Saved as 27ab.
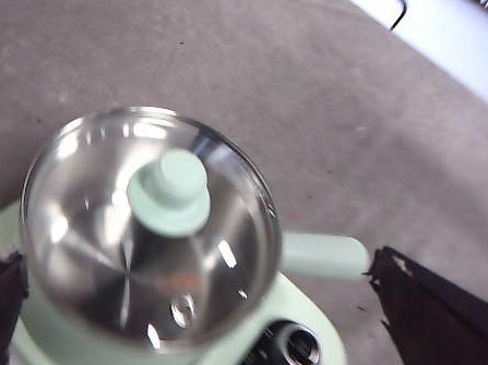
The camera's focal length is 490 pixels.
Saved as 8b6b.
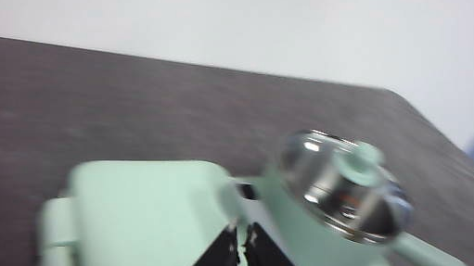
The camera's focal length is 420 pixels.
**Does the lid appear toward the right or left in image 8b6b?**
right

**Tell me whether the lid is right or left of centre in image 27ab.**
left

